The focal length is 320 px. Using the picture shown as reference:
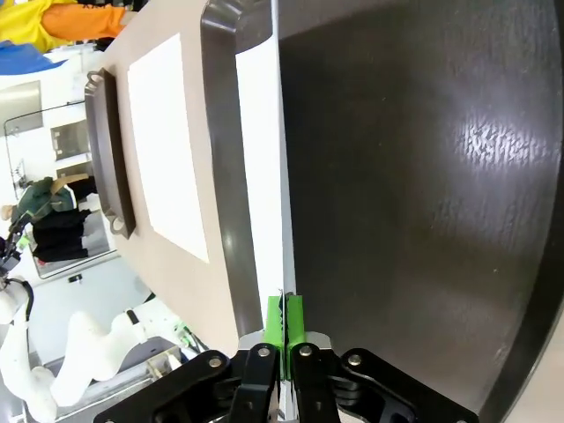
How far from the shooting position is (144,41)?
41.1 cm

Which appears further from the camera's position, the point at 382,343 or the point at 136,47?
the point at 136,47

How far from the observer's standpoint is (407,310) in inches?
7.93

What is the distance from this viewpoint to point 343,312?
0.822ft

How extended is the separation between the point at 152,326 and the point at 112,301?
3823 millimetres

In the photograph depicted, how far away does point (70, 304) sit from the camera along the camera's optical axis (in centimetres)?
358.6

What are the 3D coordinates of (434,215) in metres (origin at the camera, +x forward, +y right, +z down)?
(0.171, 0.088, -0.002)

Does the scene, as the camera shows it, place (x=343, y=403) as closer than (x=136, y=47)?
Yes

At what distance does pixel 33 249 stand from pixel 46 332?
1.209m

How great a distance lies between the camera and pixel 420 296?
19.1 cm

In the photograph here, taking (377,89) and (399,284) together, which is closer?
(377,89)

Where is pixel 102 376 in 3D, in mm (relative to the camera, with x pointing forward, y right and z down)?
(752, -535, 466)

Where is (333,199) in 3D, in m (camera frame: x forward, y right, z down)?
(0.226, 0.036, -0.014)

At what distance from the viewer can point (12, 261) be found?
1.770 feet

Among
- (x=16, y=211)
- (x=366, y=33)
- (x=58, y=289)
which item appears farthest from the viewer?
(x=58, y=289)

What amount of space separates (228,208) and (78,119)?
4.153m

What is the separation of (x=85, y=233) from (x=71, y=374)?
139.61 inches

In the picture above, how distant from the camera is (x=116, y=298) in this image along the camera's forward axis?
13.288 feet

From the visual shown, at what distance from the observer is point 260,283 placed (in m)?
0.322

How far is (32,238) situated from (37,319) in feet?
3.750

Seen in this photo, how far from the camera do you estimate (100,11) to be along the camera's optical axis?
4.571 feet

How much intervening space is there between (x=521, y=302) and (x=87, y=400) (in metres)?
4.518

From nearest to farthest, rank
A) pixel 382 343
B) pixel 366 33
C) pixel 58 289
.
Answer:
pixel 366 33, pixel 382 343, pixel 58 289
